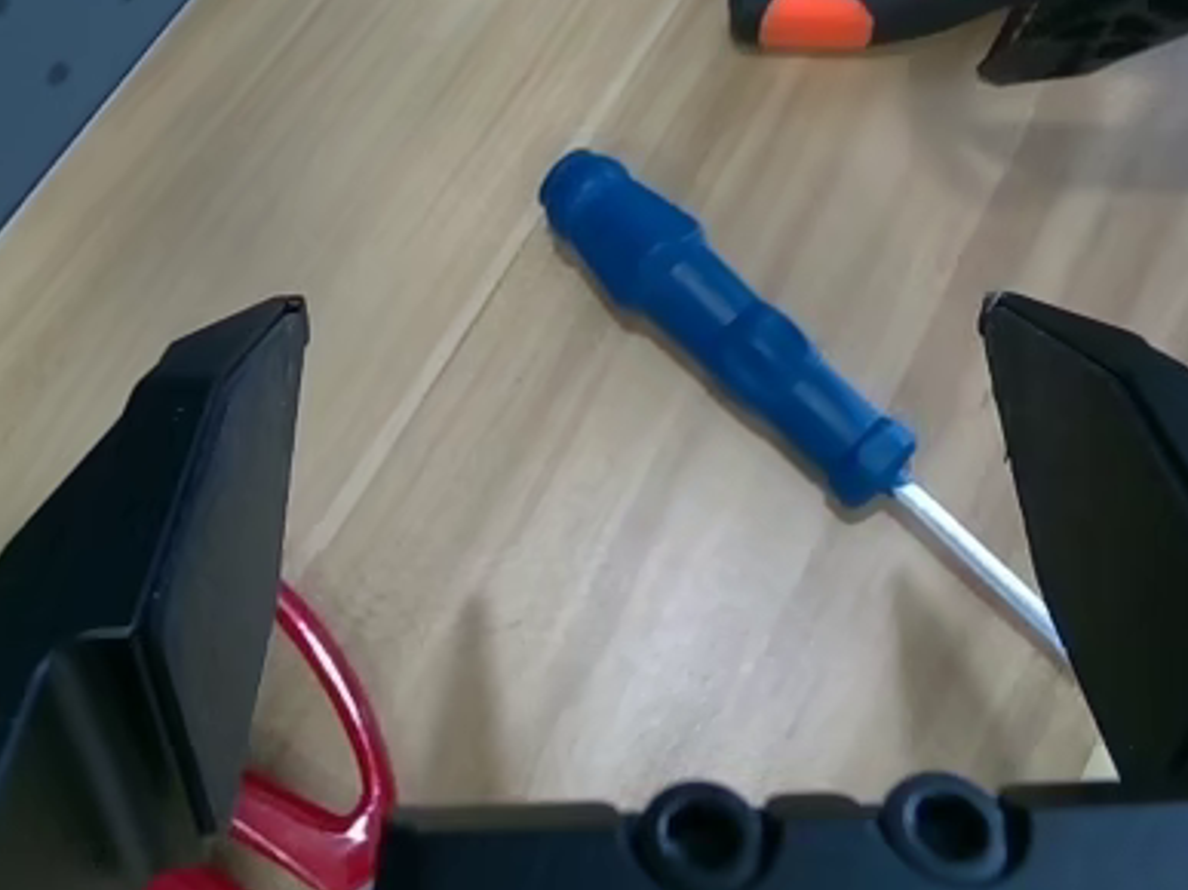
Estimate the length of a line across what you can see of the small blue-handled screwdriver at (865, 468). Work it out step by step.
Physical span ≈ 13.4 cm
Endpoints: (557, 164), (1053, 653)
Apparent span = √((1053 - 557)² + (653 - 164)²) = 697 px
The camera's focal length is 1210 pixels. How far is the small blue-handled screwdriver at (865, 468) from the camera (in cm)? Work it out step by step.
Depth = focal length · physical span / apparent span = 1210 · 13.4 / 697 = 23.3 cm
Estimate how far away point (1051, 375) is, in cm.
11.4
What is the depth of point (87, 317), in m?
0.257
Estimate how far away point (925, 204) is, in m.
0.256
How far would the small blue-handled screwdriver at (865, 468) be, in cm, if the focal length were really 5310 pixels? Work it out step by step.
Depth = focal length · physical span / apparent span = 5310 · 13.4 / 697 = 102.1 cm
